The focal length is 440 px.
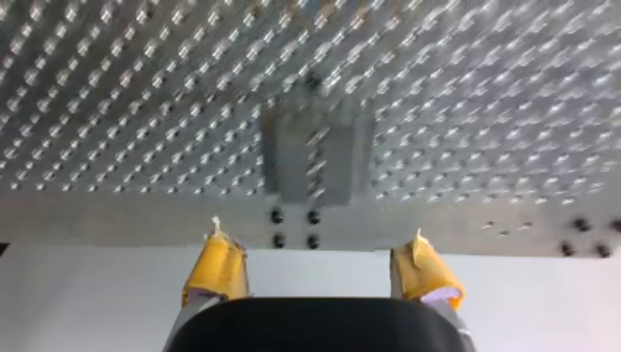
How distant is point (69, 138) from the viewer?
30.8 cm

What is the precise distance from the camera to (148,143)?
309mm

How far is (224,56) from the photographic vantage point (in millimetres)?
265

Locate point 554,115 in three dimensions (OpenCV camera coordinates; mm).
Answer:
(156, -47, 286)

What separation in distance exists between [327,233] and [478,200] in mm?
122

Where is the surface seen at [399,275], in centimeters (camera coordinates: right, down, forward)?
(2.4, 2.4, 12.2)

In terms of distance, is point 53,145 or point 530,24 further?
point 53,145

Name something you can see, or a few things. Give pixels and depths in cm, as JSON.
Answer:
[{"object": "fixture", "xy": [317, 157], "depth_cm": 17.7}]

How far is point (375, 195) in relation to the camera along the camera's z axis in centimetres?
33.8

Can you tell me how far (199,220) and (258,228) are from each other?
0.158 ft

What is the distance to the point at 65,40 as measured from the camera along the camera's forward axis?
0.260 meters

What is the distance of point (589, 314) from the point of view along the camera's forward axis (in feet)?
2.729

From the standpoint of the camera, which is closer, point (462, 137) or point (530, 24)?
point (530, 24)

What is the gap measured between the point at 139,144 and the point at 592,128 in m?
0.307

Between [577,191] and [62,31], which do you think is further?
[577,191]

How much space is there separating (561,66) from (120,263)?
482mm

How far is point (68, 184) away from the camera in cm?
33.8

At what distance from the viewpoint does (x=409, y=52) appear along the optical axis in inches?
10.22
